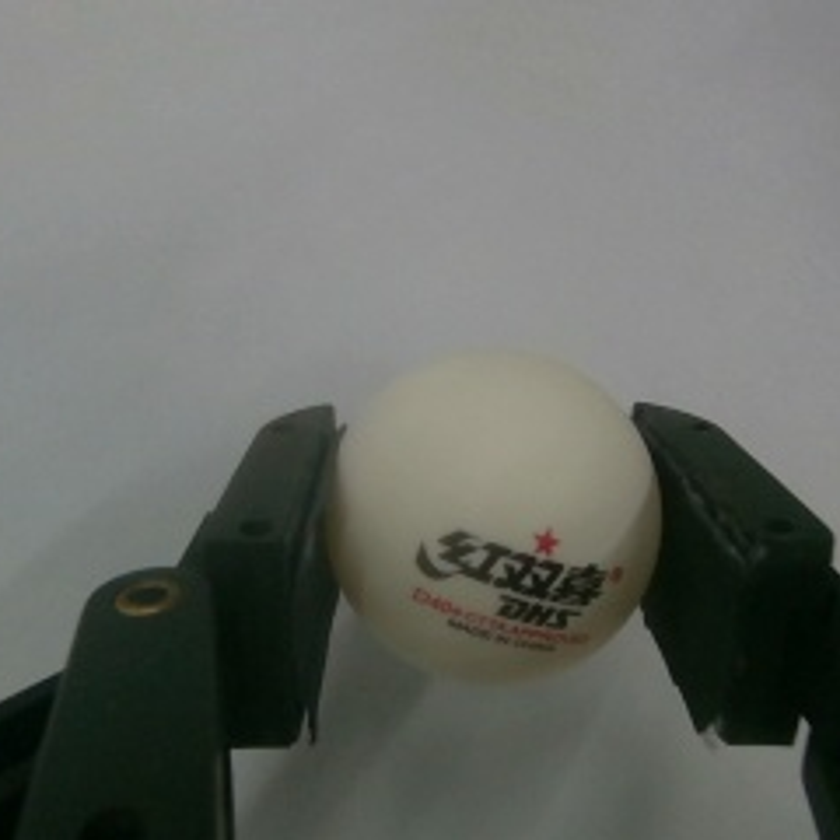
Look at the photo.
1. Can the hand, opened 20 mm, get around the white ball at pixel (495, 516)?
No
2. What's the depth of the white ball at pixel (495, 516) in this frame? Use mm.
67 mm
